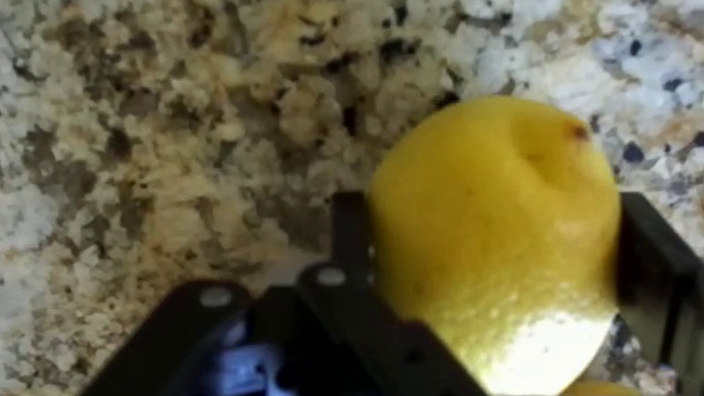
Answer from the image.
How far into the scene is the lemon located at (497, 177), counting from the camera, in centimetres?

14.5 centimetres

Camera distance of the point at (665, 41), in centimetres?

18.6 centimetres

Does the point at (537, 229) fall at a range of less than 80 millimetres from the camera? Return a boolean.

false

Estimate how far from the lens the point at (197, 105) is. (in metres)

0.198 metres

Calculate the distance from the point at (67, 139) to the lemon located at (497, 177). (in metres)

0.122 metres

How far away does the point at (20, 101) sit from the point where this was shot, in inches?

7.9 inches

